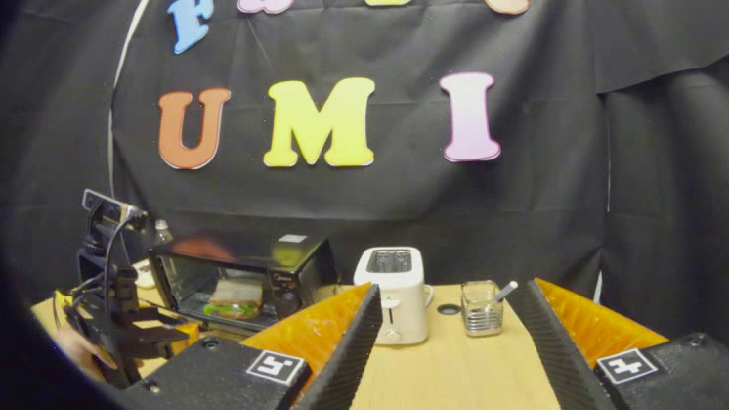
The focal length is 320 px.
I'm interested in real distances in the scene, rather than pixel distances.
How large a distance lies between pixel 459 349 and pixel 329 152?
0.689 metres

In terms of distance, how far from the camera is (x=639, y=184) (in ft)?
2.037

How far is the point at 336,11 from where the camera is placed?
85.3cm

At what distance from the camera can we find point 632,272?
2.151 ft

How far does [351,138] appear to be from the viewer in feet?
2.992

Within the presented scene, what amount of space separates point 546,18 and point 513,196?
2.260 ft

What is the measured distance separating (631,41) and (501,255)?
33.18 inches

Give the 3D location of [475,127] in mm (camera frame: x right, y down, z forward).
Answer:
(316, -252, 840)

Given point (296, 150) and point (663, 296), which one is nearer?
point (663, 296)

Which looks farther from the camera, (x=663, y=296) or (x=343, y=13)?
(x=343, y=13)

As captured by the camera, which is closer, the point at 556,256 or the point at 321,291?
the point at 321,291

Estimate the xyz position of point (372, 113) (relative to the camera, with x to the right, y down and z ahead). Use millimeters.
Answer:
(18, -301, 894)

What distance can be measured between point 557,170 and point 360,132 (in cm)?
62.1

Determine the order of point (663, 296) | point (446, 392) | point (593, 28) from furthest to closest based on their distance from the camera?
1. point (593, 28)
2. point (663, 296)
3. point (446, 392)

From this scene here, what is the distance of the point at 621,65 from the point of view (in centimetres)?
59.0

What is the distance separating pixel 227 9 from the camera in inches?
34.30

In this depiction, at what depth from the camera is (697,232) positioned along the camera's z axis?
0.399 metres

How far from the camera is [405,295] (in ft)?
1.732

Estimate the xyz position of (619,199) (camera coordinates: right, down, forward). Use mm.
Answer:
(765, 7, 732)

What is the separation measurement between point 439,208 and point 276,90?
661 millimetres

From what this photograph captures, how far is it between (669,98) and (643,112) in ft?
0.414

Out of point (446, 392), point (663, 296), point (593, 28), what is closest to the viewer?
point (446, 392)

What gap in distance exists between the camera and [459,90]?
83.2 centimetres
